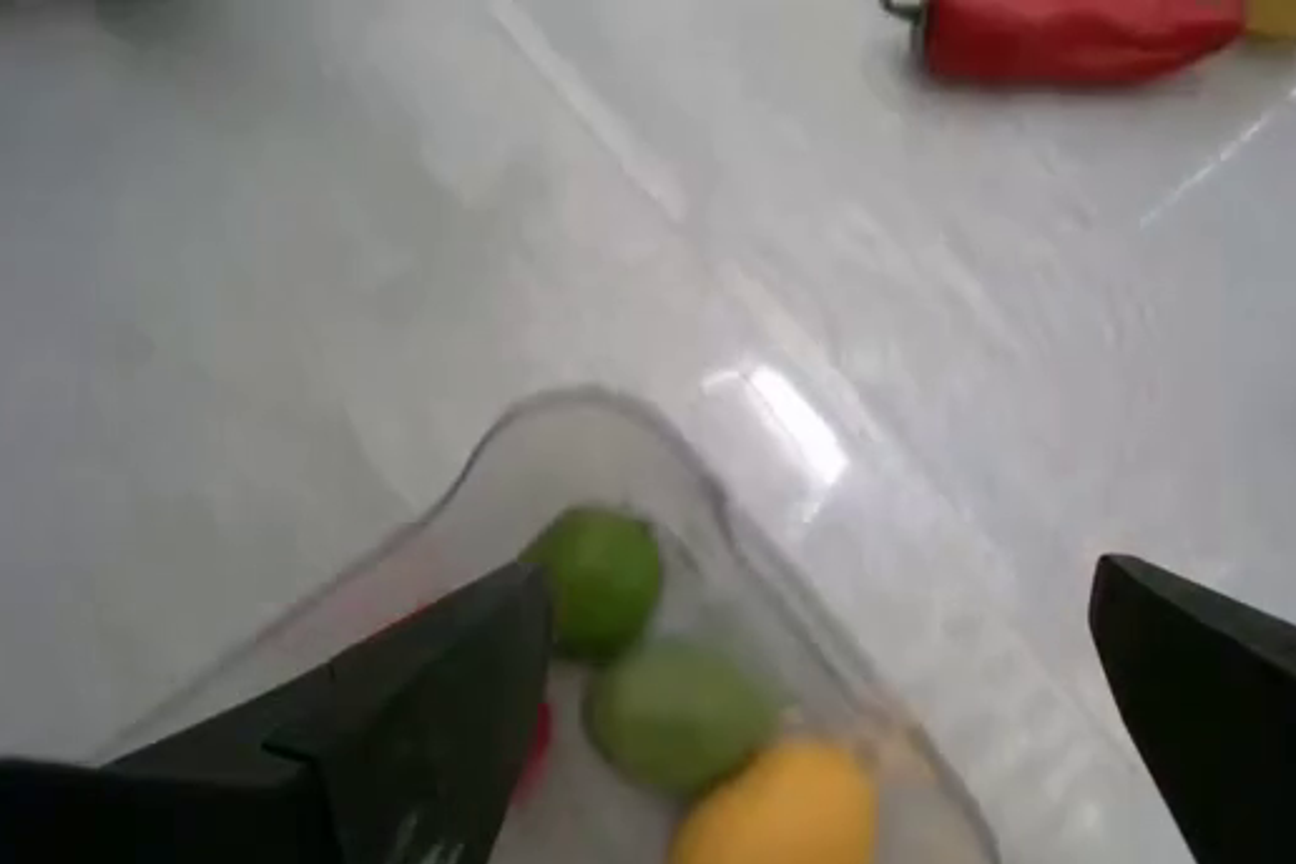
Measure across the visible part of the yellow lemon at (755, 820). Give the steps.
Physical size ≈ 5.8 cm
Opposite edges: (684, 820), (877, 820)
Size in the image = 877 - 684 = 193 px
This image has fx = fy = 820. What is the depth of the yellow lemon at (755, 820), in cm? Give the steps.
Depth = focal length · physical size / size in the image = 820 · 5.8 / 193 = 24.6 cm
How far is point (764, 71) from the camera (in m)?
0.342
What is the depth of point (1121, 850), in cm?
28.4
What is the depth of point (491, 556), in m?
0.299
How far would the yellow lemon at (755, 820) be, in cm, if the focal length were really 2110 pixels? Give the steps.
Depth = focal length · physical size / size in the image = 2110 · 5.8 / 193 = 63.4 cm
